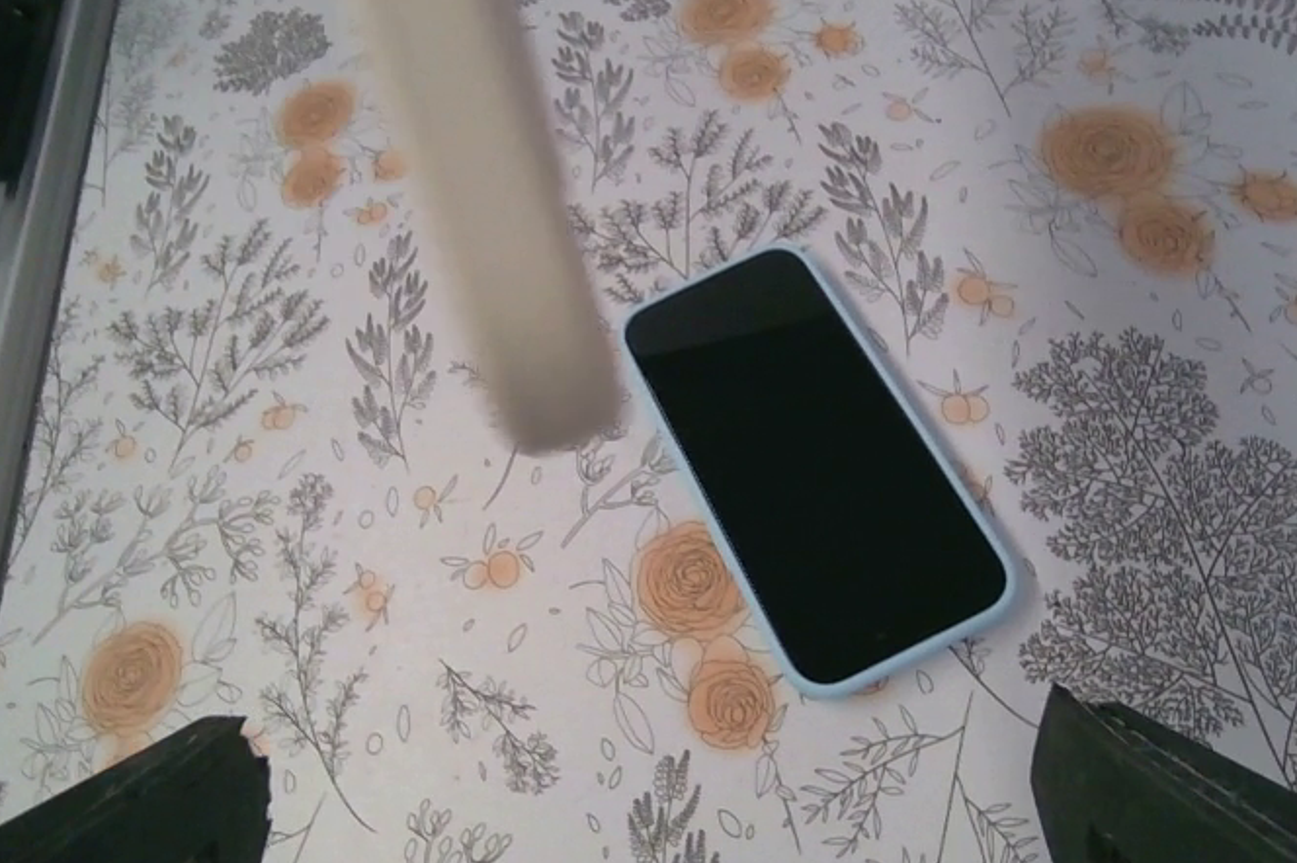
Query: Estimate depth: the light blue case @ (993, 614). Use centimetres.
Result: Depth: 24.1 cm.
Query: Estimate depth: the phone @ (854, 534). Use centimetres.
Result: Depth: 25.7 cm.
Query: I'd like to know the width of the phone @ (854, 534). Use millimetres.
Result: It's about 75 mm across.
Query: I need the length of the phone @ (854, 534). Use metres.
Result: Maybe 0.149 m.
